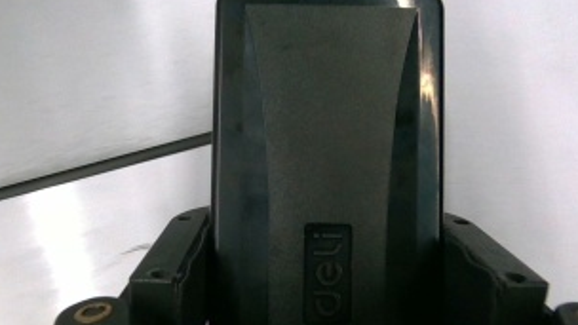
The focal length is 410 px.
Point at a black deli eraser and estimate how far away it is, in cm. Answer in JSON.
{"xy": [327, 215], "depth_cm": 7.8}
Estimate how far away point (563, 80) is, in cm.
13.2
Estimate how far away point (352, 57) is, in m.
0.078
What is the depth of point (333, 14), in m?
0.078
